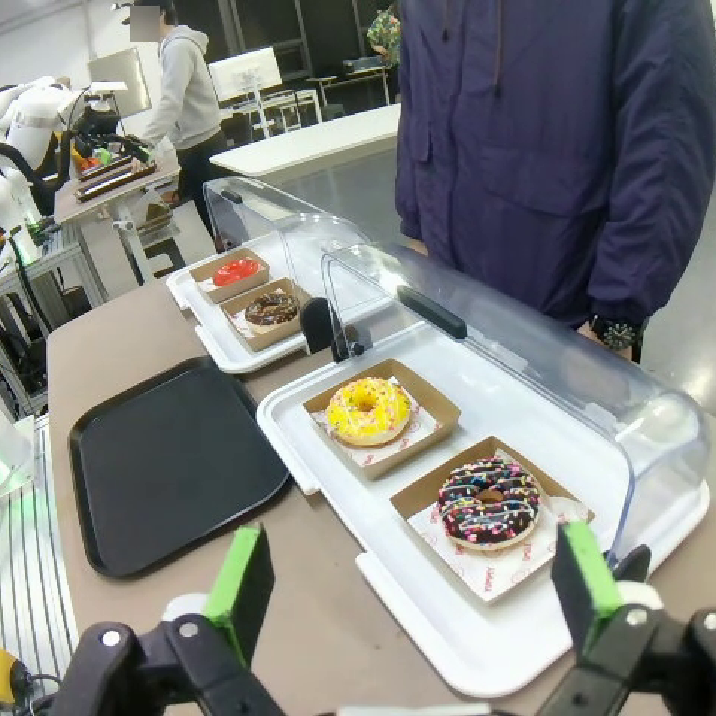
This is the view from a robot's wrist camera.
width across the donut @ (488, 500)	0.089 metres
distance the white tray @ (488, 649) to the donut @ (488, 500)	0.132 metres
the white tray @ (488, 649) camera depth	0.383 metres
